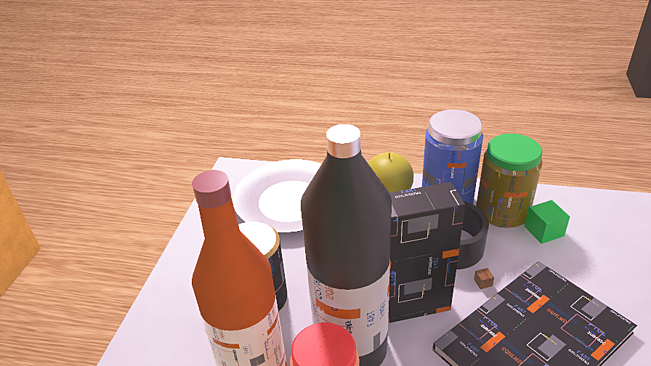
camera-to-pixel (73, 324) distance: 1816 mm
the cube at (484, 278) range from camera: 737 mm
camera-nearest of the bottle at (349, 245) and the jar at (453, 151): the bottle
estimated depth of pixel (232, 263): 500 mm
the plate at (275, 194) distance from the jar at (453, 151): 300 mm
farther item, the plate at (275, 194) vs pixel (425, 290): the plate at (275, 194)
estimated depth of pixel (556, 337): 665 mm
